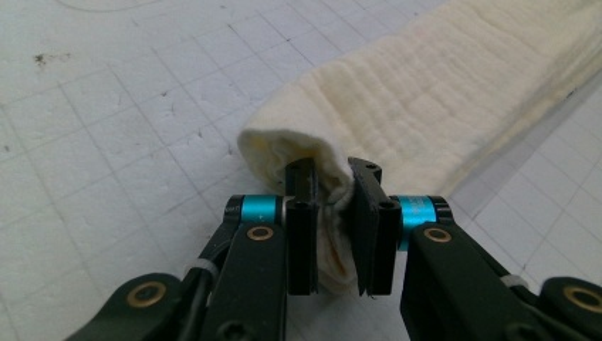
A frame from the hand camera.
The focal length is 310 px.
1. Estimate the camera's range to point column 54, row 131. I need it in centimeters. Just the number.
11.4
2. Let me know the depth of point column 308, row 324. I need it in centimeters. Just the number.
9.7
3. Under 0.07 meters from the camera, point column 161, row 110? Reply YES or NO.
NO
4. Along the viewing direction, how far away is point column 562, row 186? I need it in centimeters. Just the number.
14.1
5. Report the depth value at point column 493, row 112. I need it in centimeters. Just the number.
13.5
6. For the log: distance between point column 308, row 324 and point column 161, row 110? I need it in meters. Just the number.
0.099
